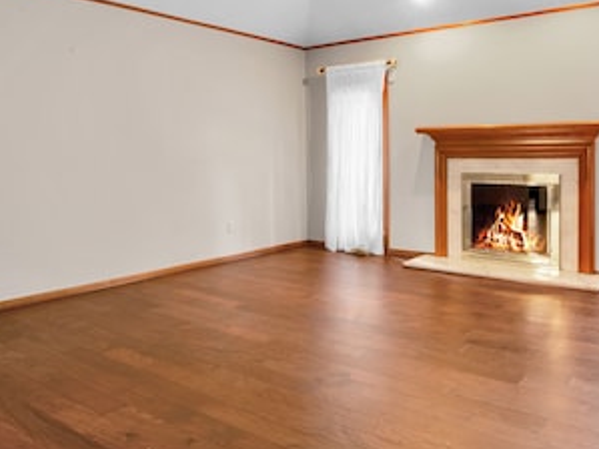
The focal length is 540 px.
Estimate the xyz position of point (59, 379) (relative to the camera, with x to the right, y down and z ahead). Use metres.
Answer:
(-1.24, 0.80, 3.30)

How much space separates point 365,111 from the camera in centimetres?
626

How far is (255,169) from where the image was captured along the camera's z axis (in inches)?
256

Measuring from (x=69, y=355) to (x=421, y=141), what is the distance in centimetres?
391

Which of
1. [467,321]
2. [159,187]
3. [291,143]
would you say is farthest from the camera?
[291,143]

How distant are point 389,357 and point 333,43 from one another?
4.47 meters

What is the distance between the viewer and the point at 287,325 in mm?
3972

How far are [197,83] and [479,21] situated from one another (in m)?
3.04

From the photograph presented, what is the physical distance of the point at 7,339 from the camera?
4.03 meters

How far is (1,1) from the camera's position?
449cm

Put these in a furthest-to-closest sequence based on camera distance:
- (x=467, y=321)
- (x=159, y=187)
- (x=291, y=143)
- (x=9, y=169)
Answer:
(x=291, y=143), (x=159, y=187), (x=9, y=169), (x=467, y=321)

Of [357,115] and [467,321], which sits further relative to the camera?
[357,115]

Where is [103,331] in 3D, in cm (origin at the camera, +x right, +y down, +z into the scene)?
(-128, 69, 409)

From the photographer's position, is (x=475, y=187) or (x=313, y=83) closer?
(x=475, y=187)

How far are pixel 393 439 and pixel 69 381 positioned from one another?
5.99 feet

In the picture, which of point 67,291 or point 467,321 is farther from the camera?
point 67,291

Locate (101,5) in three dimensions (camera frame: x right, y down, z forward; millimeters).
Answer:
(-1752, -2006, 5020)

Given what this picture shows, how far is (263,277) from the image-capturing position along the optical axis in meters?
5.46

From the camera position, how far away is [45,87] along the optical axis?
4800 mm

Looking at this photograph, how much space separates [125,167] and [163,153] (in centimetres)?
42

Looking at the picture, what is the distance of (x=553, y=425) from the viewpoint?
2375 mm

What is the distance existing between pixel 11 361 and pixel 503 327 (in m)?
3.05

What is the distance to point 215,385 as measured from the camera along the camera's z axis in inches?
121
